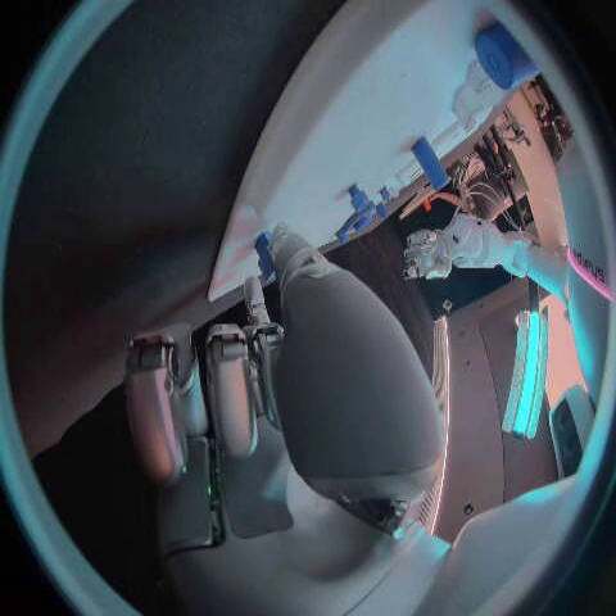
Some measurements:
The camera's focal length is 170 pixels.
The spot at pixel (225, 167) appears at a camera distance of 6 cm.
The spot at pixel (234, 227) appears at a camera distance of 9 cm.
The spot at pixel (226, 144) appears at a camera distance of 5 cm.
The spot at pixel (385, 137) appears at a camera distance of 8 cm.
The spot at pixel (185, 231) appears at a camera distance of 8 cm.
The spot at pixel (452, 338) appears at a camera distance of 200 cm.
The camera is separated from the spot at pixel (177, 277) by 10 cm.
